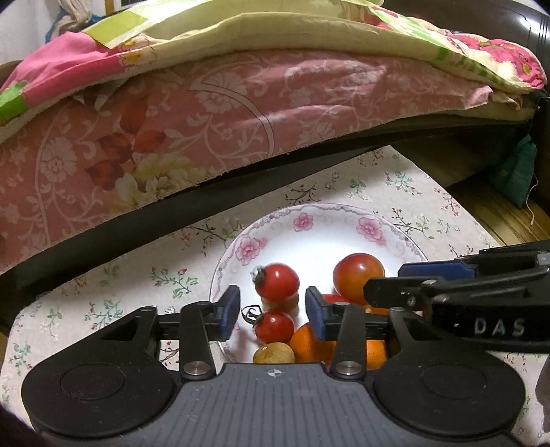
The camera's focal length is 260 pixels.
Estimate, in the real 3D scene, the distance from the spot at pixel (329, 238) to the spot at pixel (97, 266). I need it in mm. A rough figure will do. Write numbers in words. Two hundred forty-five millimetres
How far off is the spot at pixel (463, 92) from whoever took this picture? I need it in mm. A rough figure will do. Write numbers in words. Three hundred fourteen millimetres
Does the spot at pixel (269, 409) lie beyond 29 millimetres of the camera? Yep
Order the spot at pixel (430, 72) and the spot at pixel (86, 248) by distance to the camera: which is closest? The spot at pixel (86, 248)
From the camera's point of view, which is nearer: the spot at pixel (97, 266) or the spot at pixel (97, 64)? The spot at pixel (97, 64)
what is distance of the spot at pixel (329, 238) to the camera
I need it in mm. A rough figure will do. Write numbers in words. Two hundred forty-one millimetres
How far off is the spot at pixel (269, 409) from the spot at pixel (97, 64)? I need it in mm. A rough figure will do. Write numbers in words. Two hundred twenty-one millimetres
